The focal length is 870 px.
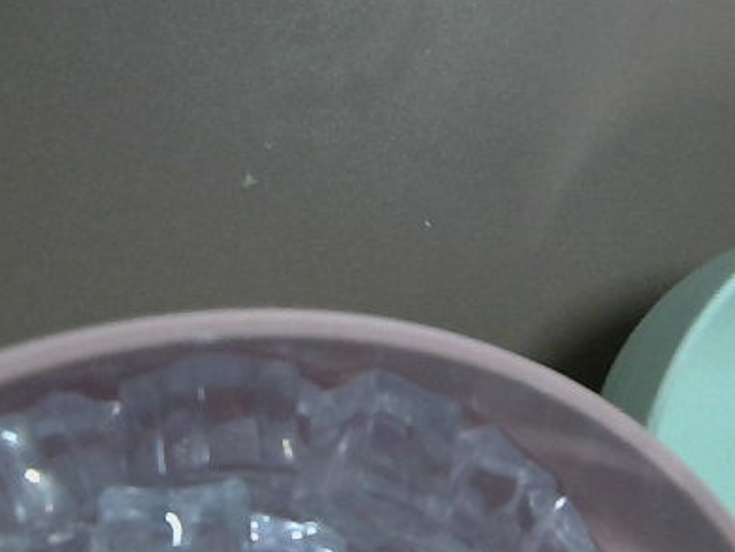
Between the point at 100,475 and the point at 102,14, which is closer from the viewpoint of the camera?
the point at 100,475

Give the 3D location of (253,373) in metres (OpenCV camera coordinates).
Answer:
(-0.025, 0.021, 0.192)

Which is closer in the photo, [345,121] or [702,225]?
[345,121]

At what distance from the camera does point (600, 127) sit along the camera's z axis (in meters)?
0.235

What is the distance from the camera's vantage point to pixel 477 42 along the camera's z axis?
0.224 meters

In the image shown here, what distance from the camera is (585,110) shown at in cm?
23.4

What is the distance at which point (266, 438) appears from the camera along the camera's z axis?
7.36 inches

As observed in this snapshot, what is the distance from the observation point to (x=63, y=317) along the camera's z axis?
0.198 meters

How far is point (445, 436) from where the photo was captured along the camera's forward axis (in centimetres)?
18.9

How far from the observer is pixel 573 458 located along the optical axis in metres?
0.202

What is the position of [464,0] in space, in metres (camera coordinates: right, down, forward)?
(0.025, -0.071, 0.223)

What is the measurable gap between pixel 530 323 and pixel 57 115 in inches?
4.99

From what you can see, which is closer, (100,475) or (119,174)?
(100,475)

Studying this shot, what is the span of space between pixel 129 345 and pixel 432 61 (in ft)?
0.333

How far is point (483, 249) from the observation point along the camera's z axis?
227 millimetres

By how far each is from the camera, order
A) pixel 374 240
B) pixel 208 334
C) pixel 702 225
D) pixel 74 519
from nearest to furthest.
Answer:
1. pixel 74 519
2. pixel 208 334
3. pixel 374 240
4. pixel 702 225

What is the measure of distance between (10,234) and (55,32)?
0.149 ft

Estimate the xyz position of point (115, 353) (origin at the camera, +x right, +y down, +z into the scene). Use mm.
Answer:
(-54, 17, 191)

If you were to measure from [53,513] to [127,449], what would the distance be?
0.018m

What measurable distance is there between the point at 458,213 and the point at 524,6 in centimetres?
5.8

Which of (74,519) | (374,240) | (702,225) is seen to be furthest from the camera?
(702,225)

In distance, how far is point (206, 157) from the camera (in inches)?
8.11

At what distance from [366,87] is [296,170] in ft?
0.090
